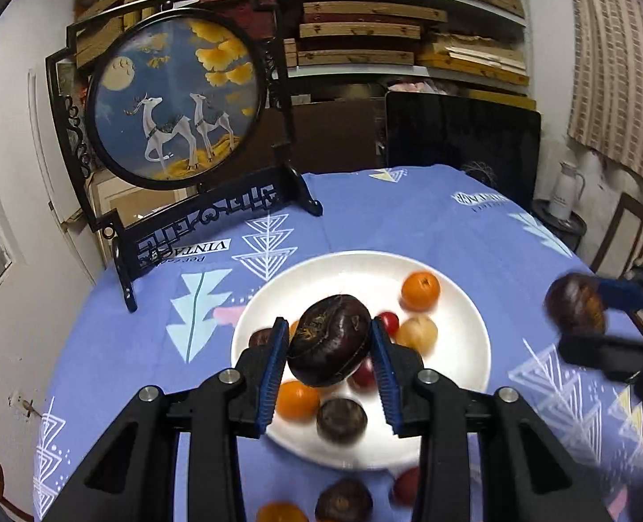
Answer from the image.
Measured in 3D, the distance from the point at (507,112) to the black stand at (176,99) is 142.1cm.
Seen from the camera, the pale yellow fruit at (416,333) lies at a depth of 24.2cm.
The black stand at (176,99) lies at roughly 32.1cm from the camera.
In terms of distance to the camera, between the white plate at (459,365) and the dark purple-brown fruit at (326,341) the larger belongs to the white plate.
In this image, the depth of the point at (507,112) is roughly 97.9cm.
